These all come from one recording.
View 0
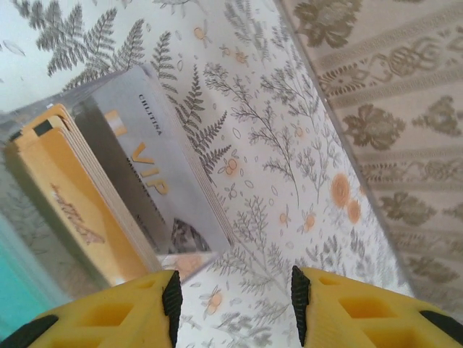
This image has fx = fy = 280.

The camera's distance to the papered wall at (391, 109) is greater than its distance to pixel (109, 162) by 18.8 centimetres.
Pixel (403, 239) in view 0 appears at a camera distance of 44.2 centimetres.
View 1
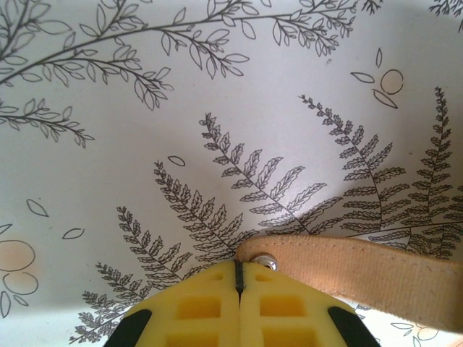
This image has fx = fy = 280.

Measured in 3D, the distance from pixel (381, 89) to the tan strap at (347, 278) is 6.3 centimetres.
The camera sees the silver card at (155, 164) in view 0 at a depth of 12.0 centimetres.
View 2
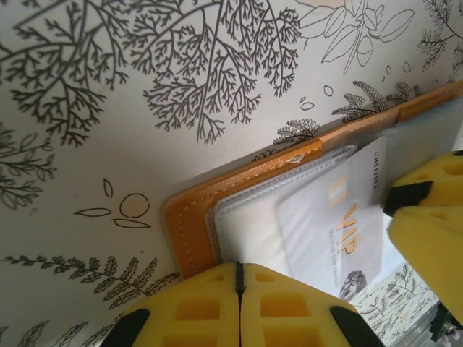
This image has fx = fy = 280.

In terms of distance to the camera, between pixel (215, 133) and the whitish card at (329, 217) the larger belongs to the whitish card at (329, 217).
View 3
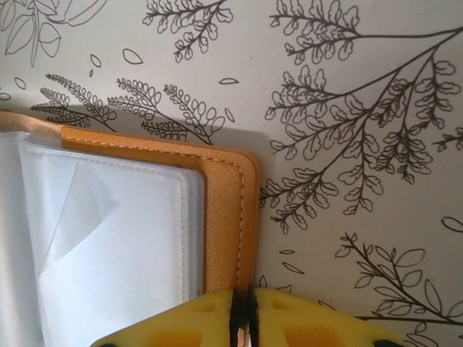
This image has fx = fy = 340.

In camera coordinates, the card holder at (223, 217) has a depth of 8.7 centimetres.
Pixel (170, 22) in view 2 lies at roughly 6.1 centimetres from the camera.
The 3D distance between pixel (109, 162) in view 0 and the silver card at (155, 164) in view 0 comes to 2.2 centimetres.
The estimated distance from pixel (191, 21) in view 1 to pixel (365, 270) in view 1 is 9.3 centimetres.
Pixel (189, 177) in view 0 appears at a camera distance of 12.3 centimetres.
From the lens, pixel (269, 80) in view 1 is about 7.9 centimetres away.
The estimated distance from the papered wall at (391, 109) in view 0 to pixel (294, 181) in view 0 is 14.2 centimetres.
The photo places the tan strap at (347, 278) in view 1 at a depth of 9.6 centimetres.
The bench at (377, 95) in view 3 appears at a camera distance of 6.9 centimetres.
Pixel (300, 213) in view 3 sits 8.2 centimetres from the camera.
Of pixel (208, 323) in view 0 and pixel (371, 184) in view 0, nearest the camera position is pixel (208, 323) in view 0.
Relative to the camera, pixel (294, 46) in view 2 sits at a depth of 8.1 centimetres.
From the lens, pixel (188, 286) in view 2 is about 7.3 centimetres away.
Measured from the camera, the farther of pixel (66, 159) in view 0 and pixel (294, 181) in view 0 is pixel (294, 181) in view 0.
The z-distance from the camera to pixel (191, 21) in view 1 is 7.2 centimetres.
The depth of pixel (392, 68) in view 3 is 6.7 centimetres.
